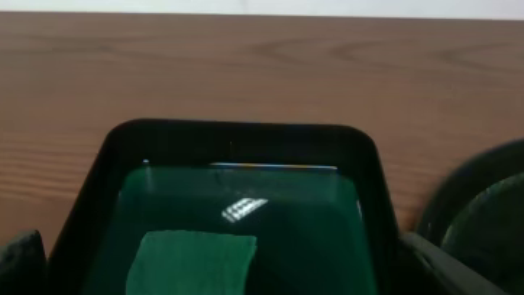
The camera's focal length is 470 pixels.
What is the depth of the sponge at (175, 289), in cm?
24.9
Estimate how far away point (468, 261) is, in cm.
27.7
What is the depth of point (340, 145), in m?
0.337
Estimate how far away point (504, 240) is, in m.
0.288
